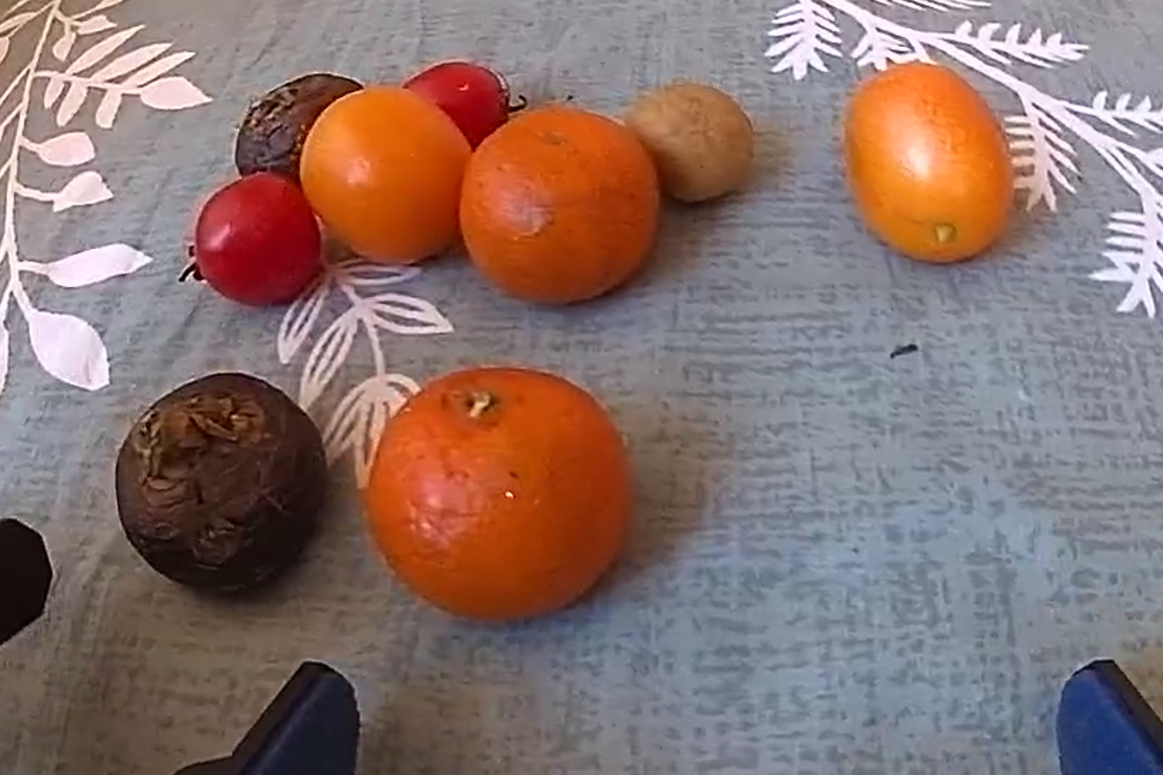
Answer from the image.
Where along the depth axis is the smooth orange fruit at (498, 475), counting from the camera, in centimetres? roughly 11.4 centimetres
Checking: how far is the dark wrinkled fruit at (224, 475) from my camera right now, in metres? roughly 0.130 metres
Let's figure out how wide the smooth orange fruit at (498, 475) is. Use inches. roughly 1.5 inches
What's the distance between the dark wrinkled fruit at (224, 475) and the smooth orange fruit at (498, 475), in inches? roughly 2.1 inches
